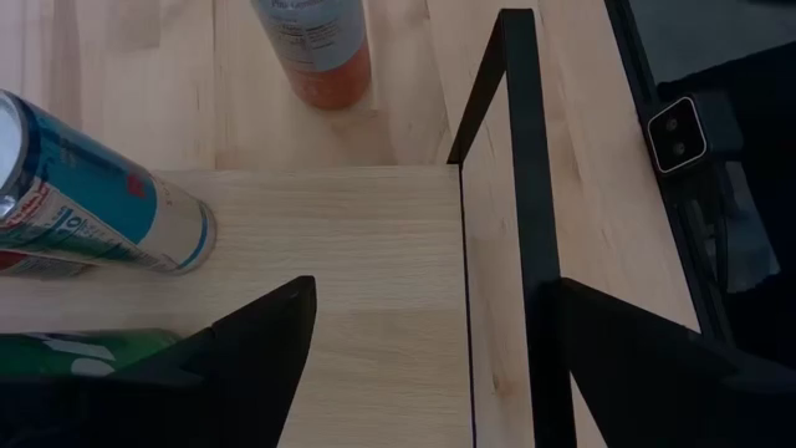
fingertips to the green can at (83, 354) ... 6 in
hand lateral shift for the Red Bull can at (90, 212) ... Left: 5 in
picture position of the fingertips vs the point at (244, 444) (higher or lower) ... Higher
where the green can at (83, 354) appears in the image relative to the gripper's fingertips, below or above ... Below
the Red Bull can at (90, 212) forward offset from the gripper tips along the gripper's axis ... 2 in
